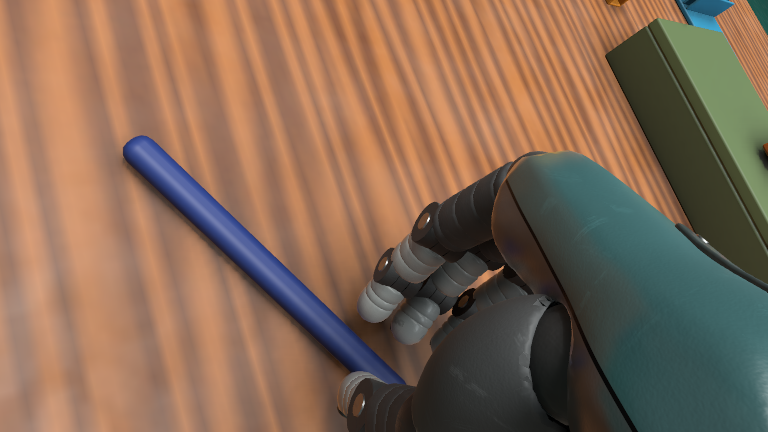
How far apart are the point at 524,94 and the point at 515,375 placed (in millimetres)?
292

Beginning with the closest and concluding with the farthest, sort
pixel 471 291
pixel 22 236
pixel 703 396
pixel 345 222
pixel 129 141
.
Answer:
pixel 703 396 < pixel 22 236 < pixel 129 141 < pixel 471 291 < pixel 345 222

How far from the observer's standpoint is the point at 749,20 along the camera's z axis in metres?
0.799

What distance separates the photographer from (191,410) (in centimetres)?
16.8

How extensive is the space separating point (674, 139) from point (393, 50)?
0.257 meters

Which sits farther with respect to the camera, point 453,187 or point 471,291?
point 453,187

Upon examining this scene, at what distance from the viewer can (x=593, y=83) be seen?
420 millimetres

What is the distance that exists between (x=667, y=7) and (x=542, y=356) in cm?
64.3

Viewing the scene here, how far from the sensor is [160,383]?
0.166 meters

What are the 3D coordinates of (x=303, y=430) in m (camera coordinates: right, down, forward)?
(-0.028, 0.075, 0.185)

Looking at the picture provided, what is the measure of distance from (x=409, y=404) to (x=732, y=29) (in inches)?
32.14

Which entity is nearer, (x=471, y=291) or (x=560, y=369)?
(x=560, y=369)

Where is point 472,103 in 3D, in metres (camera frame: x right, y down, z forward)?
(0.053, -0.068, 0.318)

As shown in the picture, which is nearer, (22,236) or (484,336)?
(484,336)

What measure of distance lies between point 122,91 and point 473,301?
154 millimetres

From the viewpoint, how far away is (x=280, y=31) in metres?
0.253

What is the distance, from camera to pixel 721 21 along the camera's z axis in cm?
70.7

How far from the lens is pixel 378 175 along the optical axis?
0.252m

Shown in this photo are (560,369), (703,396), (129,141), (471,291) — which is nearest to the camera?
(703,396)

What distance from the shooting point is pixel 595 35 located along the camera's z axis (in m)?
0.458

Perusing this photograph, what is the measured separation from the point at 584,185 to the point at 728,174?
34.9 centimetres

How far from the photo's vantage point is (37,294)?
0.157m

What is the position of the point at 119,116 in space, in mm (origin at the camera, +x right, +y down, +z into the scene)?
(-97, -36, 193)
